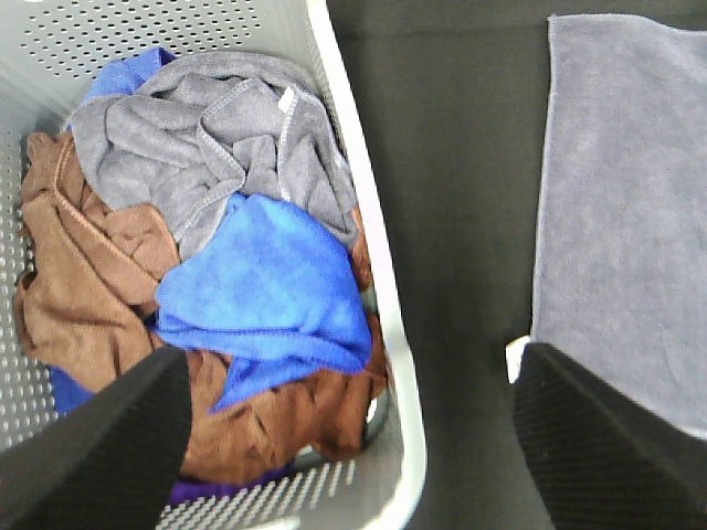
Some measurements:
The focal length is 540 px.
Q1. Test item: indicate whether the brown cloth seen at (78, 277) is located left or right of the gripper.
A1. left

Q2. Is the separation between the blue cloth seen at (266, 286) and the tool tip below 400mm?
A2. yep

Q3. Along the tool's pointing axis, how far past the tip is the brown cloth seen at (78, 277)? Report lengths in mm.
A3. 250mm

